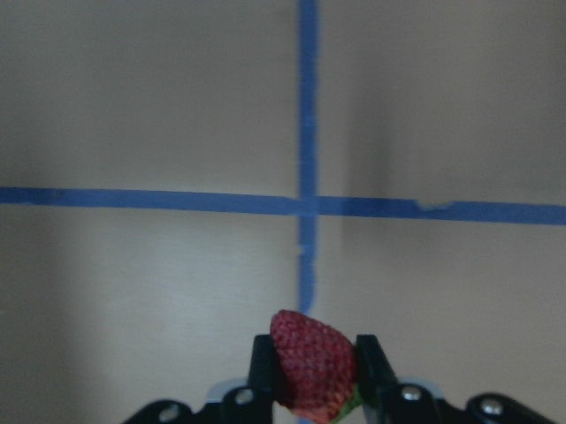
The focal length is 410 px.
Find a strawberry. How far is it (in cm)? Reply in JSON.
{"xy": [317, 358], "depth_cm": 13.0}
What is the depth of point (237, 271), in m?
0.224
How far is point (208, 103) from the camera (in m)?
0.207
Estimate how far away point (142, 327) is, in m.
0.240
